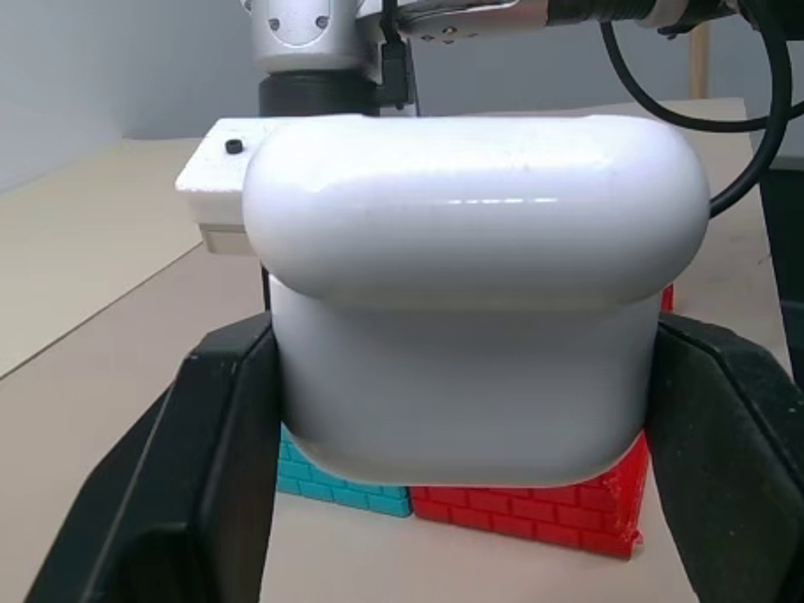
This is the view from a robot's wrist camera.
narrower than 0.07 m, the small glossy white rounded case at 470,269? yes
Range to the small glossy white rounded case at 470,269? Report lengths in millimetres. Looks like 73 mm.
